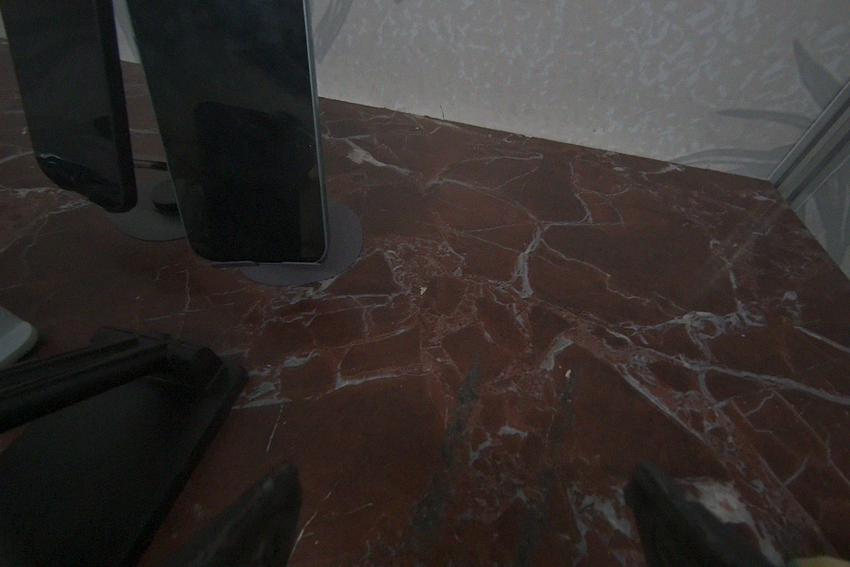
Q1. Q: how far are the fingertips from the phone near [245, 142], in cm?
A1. about 16.7 centimetres

